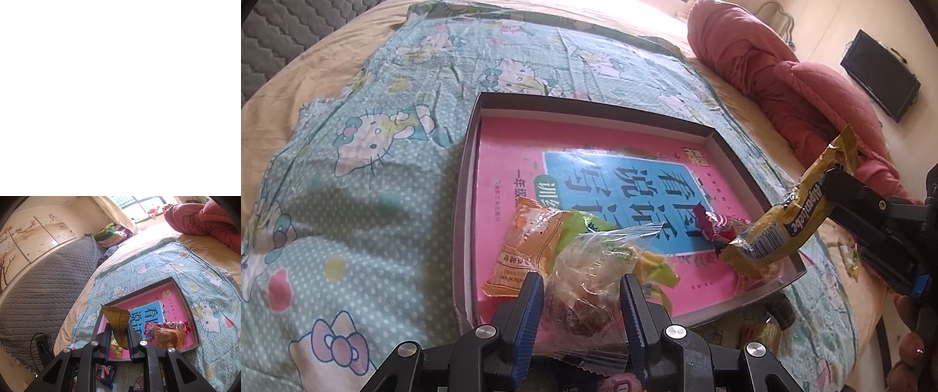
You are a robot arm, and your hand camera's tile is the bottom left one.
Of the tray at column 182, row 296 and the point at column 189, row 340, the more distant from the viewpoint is the tray at column 182, row 296.
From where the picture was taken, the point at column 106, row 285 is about 57.8 centimeters away.
